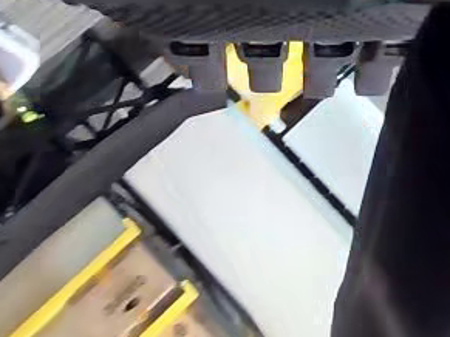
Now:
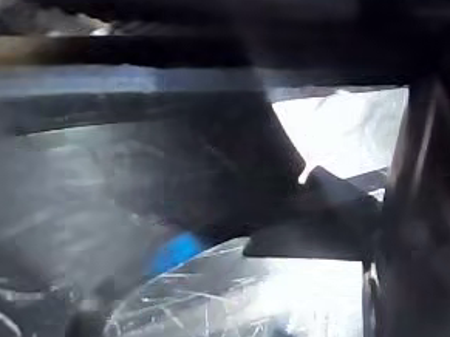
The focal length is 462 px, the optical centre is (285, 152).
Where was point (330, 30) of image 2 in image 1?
moved
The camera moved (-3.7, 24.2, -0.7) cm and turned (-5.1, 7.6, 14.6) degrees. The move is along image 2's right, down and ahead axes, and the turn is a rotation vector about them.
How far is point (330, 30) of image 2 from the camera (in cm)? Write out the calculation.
Match in image 1: it moved, so can't triangulate
Depth by eye ≈ 6.9 cm
